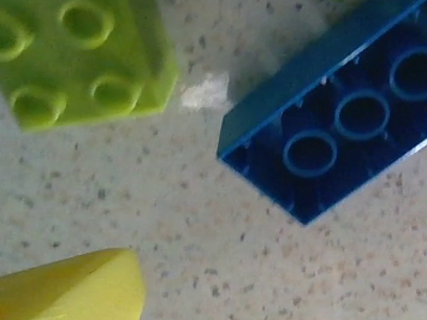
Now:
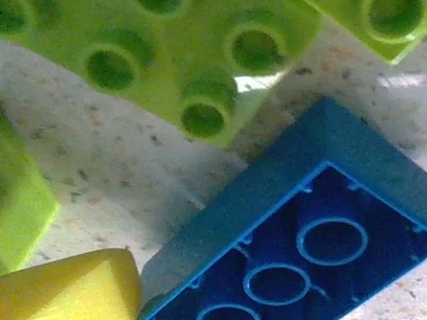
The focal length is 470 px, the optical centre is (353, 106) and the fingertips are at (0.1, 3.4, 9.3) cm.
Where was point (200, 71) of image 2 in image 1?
out of view
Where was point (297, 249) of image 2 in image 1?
[389, 78]
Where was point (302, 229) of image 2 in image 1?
[397, 58]
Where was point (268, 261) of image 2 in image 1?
[362, 89]
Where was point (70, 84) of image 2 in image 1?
out of view
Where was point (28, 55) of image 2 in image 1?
out of view
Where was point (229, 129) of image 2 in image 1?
out of view
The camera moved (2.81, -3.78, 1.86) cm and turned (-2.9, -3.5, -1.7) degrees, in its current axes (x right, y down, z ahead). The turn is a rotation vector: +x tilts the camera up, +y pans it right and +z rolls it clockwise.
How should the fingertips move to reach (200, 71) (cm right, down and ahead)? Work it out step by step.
In image 1: out of view, so can't triangulate
Estimated depth ≈ 7.6 cm
Right of the camera = (x − centre x) × depth / focal length = (200 − 353) × 7.6 / 470 = -2.5 cm
Down from the camera = (y − centre y) × depth / focal length = (71 − 106) × 7.6 / 470 = -0.6 cm
From the fingertips = (right, down, depth) − fingertips = (-2.5, -0.6, 7.6) − (0.1, 3.4, 9.3) = (-2.6, -4.0, -1.7) cm
Between the fingers? no
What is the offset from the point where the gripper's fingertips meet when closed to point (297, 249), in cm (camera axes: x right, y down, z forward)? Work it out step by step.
In image 1: (389, 78)
Lens distortion: small
With the camera's turn undone = (389, 78) rotated by (2.9, 3.5, 1.7) degrees = (419, 55)
Shift in y = 55 − 249 = -194 px
Pixels from centre = 55 − 106 = -51 px
Depth = (focal length × move down − pixels from centre × move ahead) / shift = (470 × (-3.78) − (-51) × 1.86) / (-194) = (-1776.6 − (-94.86)) / (-194) = -1681.74 / (-194) = 8.7 cm
Right of the camera = (x − centre x) × depth / focal length = (297 − 353) × 8.7 / 470 = -1.0 cm
Down from the camera = (y − centre y) × depth / focal length = (249 − 106) × 8.7 / 470 = 2.6 cm
From the fingertips = (right, down, depth) − fingertips = (-1.0, 2.6, 8.7) − (0.1, 3.4, 9.3) = (-1.1, -0.8, -0.6) cm
Between the fingers? yes
